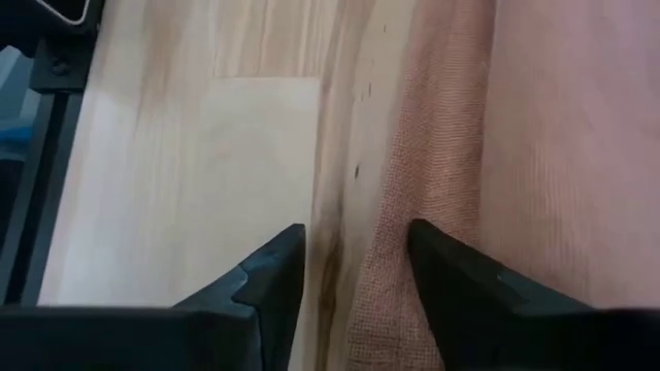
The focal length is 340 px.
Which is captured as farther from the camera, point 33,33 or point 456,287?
point 33,33

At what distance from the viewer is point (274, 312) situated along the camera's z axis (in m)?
0.067

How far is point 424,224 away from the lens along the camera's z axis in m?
0.101

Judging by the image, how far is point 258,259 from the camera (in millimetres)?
78

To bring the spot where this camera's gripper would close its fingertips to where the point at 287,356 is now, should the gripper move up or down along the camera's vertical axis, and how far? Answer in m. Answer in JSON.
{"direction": "down", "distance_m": 0.022}

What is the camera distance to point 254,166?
11.6 centimetres

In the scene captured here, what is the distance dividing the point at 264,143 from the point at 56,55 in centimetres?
8.5

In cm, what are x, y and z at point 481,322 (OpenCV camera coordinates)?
(3.1, 2.8, 6.8)

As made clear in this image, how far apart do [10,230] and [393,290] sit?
0.429ft

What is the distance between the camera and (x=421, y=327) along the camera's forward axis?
3.80 inches

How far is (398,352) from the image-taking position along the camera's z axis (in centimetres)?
9.6

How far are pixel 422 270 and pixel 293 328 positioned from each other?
0.128ft

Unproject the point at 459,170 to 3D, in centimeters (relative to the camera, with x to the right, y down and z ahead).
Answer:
(4.0, -0.5, 10.5)

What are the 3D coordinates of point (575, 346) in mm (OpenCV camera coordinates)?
(34, 22, 46)

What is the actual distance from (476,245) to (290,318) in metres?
0.059

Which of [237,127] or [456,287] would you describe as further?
[237,127]

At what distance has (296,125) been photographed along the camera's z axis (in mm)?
117

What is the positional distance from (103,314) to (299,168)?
0.084 meters

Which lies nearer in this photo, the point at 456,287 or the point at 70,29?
the point at 456,287

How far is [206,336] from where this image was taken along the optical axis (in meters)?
0.036

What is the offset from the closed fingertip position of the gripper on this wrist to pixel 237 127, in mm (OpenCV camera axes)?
(-44, -39, 9)

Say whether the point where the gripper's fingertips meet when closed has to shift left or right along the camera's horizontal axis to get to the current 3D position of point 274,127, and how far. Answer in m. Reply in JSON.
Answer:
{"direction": "left", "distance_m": 0.030}

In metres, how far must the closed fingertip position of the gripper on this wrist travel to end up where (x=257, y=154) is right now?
0.047

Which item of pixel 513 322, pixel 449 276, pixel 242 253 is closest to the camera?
pixel 513 322

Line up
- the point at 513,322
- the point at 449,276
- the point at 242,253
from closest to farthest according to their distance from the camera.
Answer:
the point at 513,322
the point at 449,276
the point at 242,253

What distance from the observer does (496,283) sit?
0.067 meters
